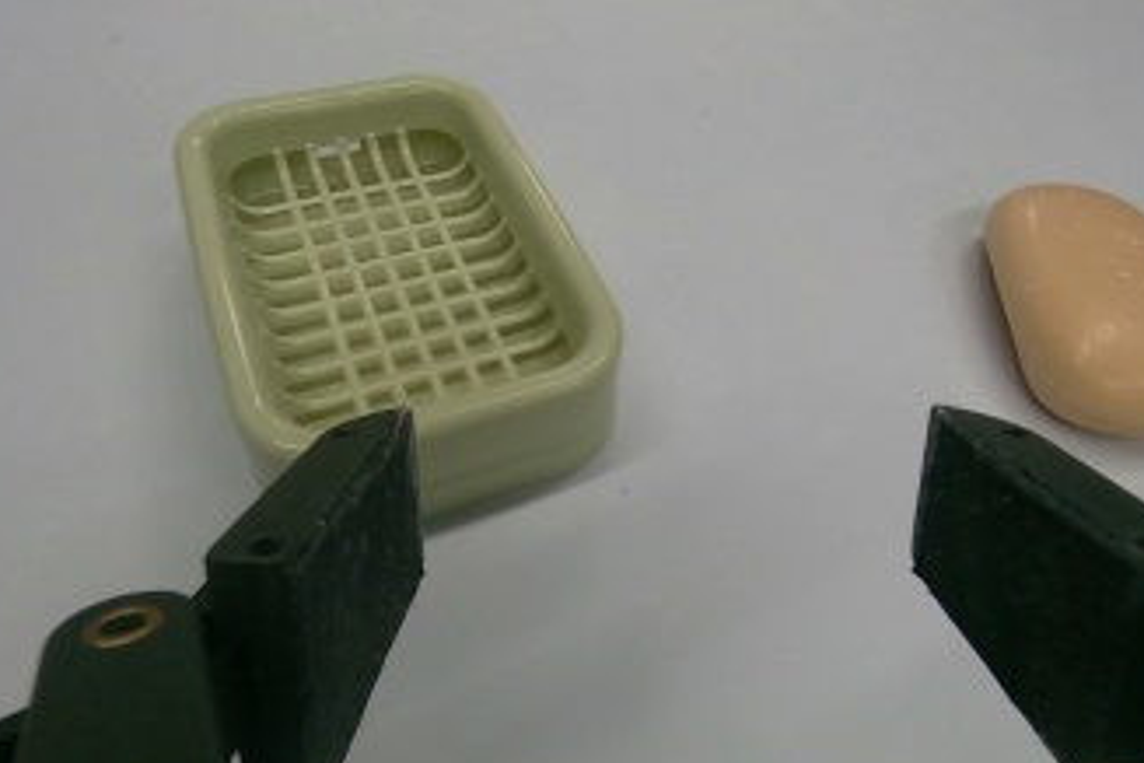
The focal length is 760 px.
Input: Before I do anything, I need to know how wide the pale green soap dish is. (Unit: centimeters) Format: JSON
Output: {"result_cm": 8.3}
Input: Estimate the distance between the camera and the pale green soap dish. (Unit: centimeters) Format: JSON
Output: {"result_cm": 19.1}
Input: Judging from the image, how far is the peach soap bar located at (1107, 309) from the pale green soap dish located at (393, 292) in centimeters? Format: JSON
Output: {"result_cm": 18.9}
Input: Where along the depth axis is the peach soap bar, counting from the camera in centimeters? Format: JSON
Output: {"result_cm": 20.3}
